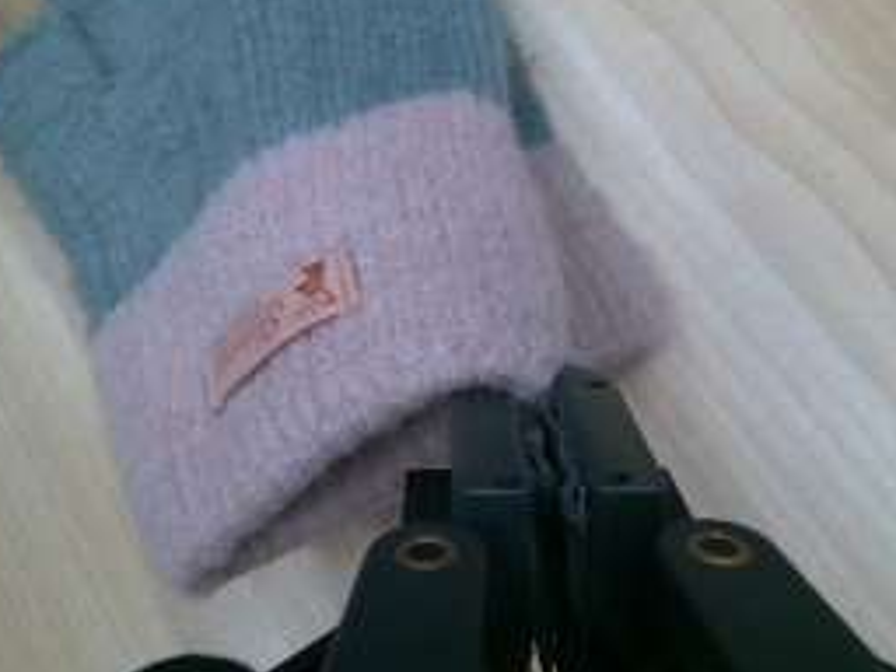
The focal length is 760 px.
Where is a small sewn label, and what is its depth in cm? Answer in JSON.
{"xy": [313, 295], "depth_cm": 13.3}
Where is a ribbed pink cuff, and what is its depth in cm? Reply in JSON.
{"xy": [400, 187], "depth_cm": 13.9}
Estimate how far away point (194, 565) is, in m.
0.118
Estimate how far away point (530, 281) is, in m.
0.115
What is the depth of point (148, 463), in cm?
12.7
